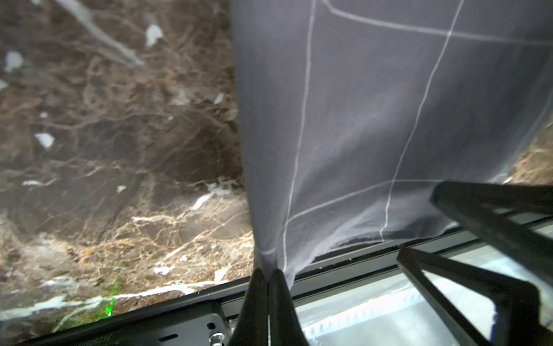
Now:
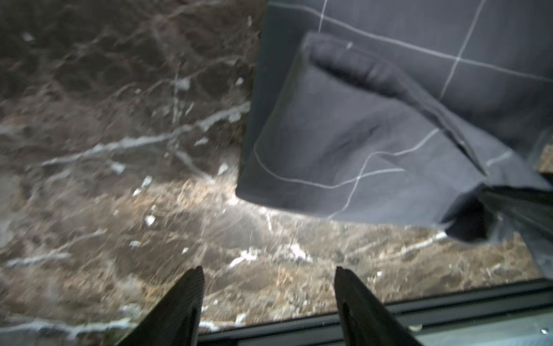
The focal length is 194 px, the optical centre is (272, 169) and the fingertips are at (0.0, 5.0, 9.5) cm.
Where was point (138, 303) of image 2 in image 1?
[70, 274]
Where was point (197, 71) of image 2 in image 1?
out of view
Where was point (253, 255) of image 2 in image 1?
[225, 190]
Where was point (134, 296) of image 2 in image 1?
[59, 266]
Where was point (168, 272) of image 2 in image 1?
[103, 225]
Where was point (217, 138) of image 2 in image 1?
out of view
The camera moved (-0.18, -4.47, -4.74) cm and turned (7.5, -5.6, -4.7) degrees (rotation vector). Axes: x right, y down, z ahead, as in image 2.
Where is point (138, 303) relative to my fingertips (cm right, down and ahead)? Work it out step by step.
In image 1: (70, 274)
Lens distortion: small
Corrected for the turn = (70, 274) rotated by (-7.5, 5.6, 4.7) degrees = (85, 281)
Parallax in x = 85 - 138 = -53 px
Pixels from centre = 85 - 272 = -187 px
Depth = (focal length * move right - pixels from centre * move ahead) / parallax = (194 * (-0.18) - (-187) * (-4.74)) / (-53) = (-34.92 - 886.38) / (-53) = -921.3 / (-53) = 17.4 cm
Right of the camera ≈ -12.0 cm
Down from the camera ≈ 11.3 cm
Offset = (right, down, depth) - fingertips = (-12.0, 11.3, 17.4) - (0.0, 5.0, 9.5) = (-12.0, 6.3, 7.9) cm
Would the fingertips close on that exact spot? no
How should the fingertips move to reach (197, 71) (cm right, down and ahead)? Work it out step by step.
In image 1: out of view, so can't triangulate
Depth ≈ 11.8 cm
Right of the camera ≈ -4.6 cm
Down from the camera ≈ -5.6 cm
Offset = (right, down, depth) - fingertips = (-4.6, -5.6, 11.8) - (0.0, 5.0, 9.5) = (-4.6, -10.6, 2.3) cm
Would the fingertips close on that exact spot? no
